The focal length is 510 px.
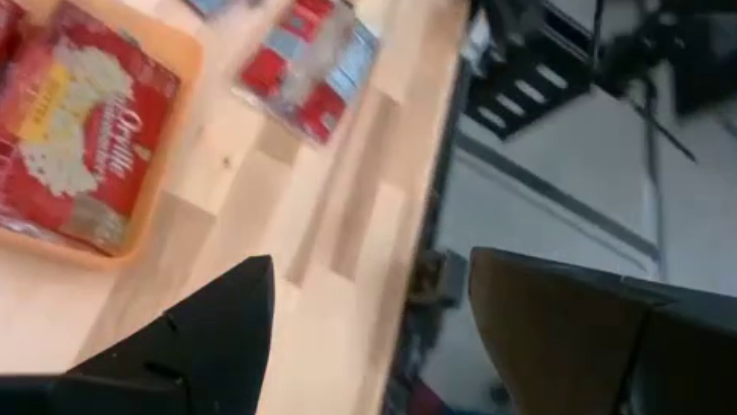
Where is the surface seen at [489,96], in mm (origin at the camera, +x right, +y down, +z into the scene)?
(192, -179, 831)

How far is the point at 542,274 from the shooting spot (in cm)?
8.5

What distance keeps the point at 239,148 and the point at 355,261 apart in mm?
152

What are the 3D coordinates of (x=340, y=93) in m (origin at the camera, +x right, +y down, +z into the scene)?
(-0.032, -0.123, 0.543)

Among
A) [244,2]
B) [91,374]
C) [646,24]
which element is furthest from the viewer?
[646,24]

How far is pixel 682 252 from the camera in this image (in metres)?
2.194

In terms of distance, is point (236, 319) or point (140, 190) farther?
point (140, 190)

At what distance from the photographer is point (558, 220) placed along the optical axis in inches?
74.91

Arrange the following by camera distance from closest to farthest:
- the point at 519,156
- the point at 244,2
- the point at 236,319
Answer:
the point at 236,319 < the point at 244,2 < the point at 519,156

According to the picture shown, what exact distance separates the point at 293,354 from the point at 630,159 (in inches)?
88.01

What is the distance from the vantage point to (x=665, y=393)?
5.5 centimetres

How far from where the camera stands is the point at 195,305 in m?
0.079

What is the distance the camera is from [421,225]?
53.7 cm

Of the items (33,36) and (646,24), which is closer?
(33,36)

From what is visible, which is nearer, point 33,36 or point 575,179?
point 33,36

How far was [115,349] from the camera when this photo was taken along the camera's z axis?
65 mm

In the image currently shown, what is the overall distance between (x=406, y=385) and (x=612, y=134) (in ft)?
7.039

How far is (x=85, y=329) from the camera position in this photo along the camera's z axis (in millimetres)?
344

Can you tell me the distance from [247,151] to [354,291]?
0.534 ft

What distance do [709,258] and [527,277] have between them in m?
2.598

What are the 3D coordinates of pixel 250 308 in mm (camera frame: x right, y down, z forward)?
(-21, 17, 87)

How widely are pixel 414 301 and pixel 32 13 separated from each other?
1.314ft

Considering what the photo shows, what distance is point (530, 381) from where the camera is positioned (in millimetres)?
82
